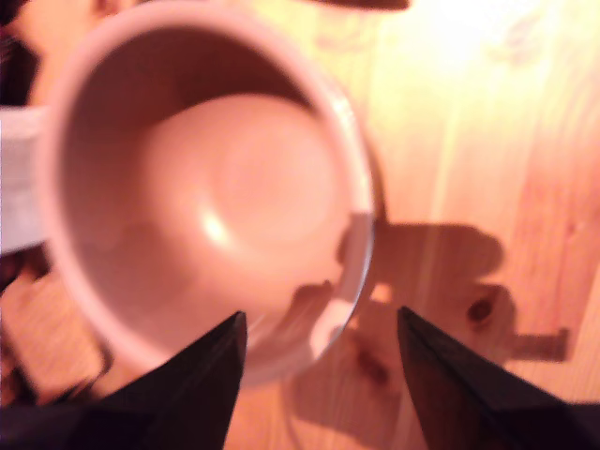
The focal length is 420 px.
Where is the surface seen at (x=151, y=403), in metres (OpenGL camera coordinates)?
(-0.029, -0.034, -0.081)

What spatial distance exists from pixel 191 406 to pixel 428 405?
57mm

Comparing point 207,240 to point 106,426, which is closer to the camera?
point 106,426

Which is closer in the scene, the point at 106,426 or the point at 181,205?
the point at 106,426

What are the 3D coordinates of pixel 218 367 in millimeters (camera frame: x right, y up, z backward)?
(-21, -35, -105)

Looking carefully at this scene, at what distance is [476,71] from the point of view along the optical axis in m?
0.192

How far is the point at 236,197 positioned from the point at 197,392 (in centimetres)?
15.6

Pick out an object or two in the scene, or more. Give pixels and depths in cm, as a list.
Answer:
- pot (202, 187): 24.1 cm

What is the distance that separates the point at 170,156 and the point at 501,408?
0.664ft

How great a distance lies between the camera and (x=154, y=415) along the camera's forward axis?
0.251ft

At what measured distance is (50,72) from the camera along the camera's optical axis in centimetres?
25.1

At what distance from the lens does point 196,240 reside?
9.57 inches

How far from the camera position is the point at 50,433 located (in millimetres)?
55

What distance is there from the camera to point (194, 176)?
23.8 cm

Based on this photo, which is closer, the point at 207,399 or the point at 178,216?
the point at 207,399

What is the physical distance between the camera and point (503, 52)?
0.613 ft

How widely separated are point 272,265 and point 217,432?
0.444ft

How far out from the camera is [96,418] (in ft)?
0.199
